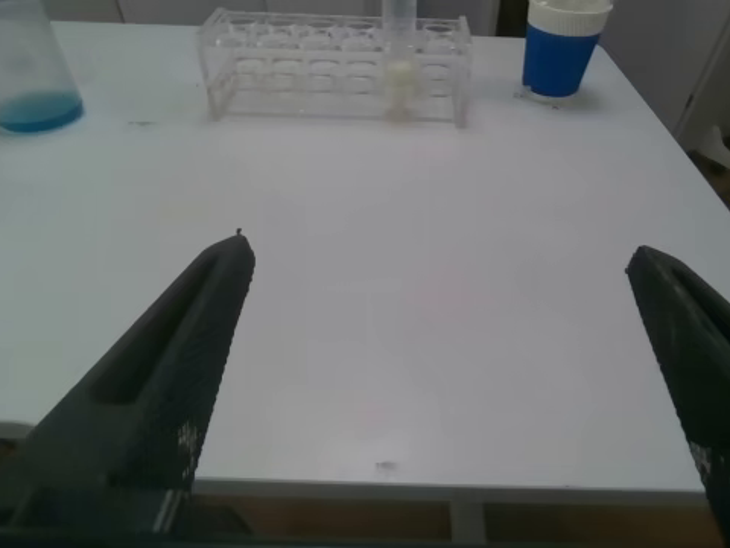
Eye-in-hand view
In this image, the depth of the blue cup at column 563, row 44 is roughly 45.1 centimetres.
The white tube at column 402, row 69 lies at roughly 43.7 centimetres from the camera.
The camera sees point column 400, row 57 at a depth of 44.7 centimetres.
The estimated depth of point column 411, row 110 from the camera is 47.0 centimetres.
From where the picture was taken, point column 324, row 102 is about 48.3 centimetres away.
